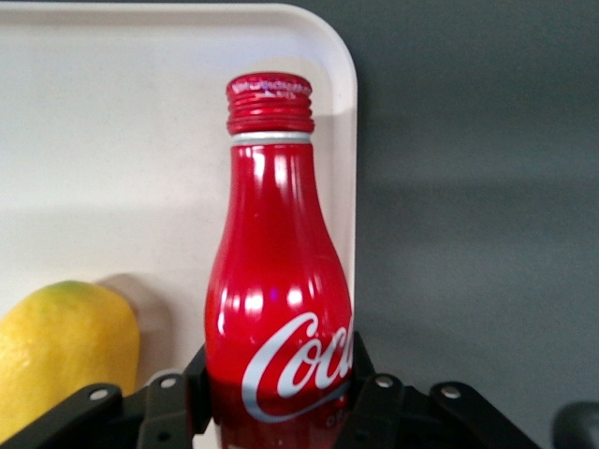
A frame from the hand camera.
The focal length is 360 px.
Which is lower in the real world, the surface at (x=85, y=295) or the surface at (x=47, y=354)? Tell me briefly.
The surface at (x=85, y=295) is lower.
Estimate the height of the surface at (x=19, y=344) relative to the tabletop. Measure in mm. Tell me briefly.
Its height is 49 millimetres.
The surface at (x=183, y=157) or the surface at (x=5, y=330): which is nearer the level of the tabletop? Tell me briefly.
It's the surface at (x=183, y=157).
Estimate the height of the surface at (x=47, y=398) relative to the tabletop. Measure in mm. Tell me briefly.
It's 53 millimetres up.
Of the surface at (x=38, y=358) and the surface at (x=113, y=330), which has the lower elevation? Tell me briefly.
It's the surface at (x=113, y=330).
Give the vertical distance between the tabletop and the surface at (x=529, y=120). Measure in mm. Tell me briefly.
Its height is 0 millimetres.
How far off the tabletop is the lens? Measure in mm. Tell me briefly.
The camera is at 175 millimetres.
